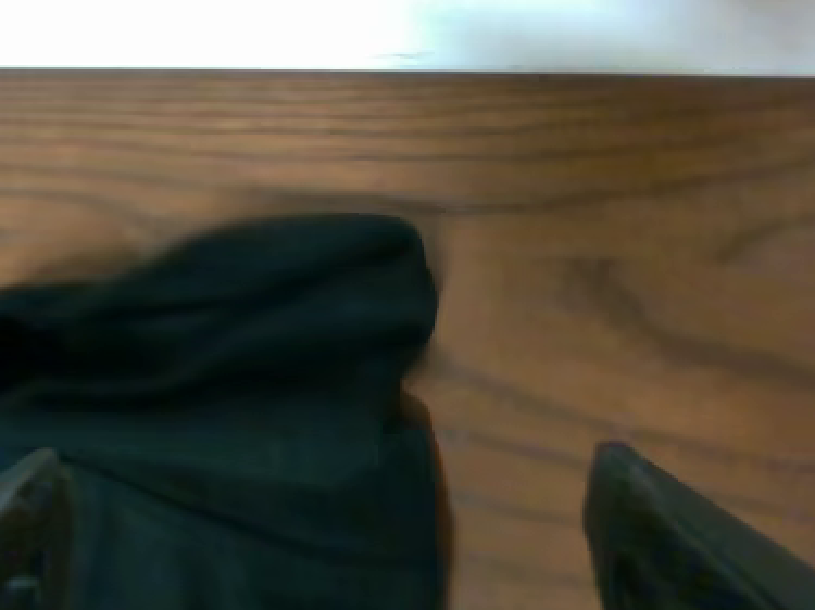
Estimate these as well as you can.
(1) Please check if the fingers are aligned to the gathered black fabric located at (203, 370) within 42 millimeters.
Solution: No
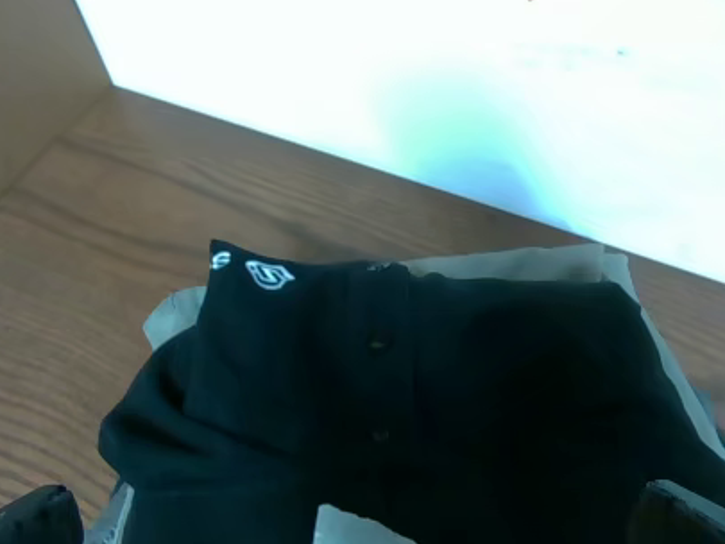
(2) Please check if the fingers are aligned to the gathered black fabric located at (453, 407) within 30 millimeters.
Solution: No
